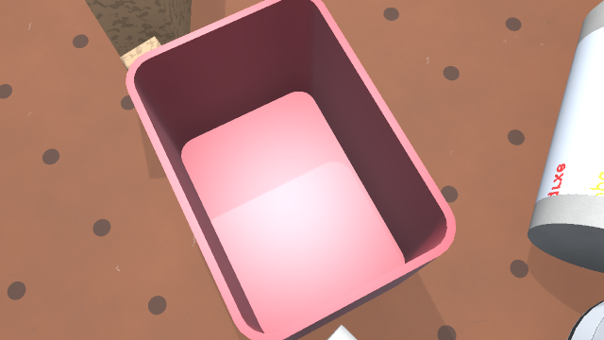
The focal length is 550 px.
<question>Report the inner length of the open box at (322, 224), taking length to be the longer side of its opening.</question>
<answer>Roughly 12.5 cm</answer>
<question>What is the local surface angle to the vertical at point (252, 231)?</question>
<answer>Roughly 90 degrees</answer>
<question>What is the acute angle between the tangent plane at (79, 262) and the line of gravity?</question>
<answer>Roughly 90 degrees</answer>
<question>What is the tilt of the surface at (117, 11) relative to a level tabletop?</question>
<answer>Roughly 90 degrees</answer>
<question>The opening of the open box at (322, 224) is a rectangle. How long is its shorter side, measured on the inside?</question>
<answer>Roughly 8.6 cm</answer>
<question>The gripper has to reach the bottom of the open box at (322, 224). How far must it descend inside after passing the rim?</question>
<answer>Roughly 9.4 cm</answer>
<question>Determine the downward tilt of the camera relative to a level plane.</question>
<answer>Roughly 72 degrees</answer>
